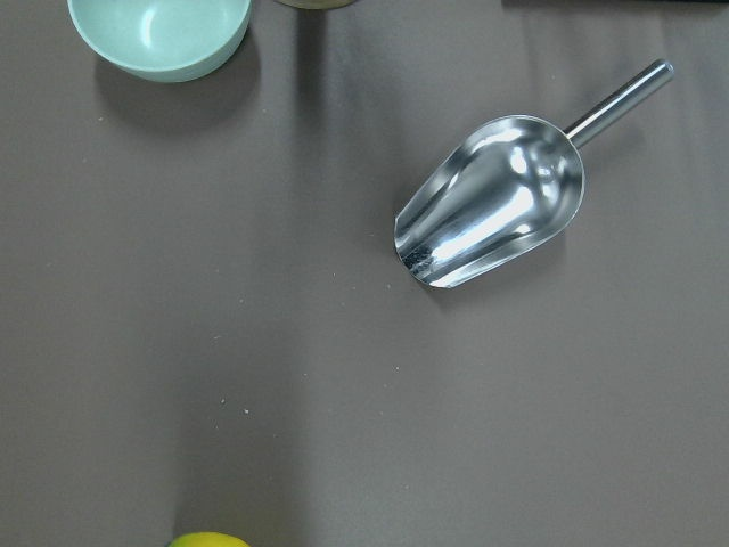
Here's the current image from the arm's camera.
sensor-to-steel scoop at <489, 199> distance (m):
0.40
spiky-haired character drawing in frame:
no
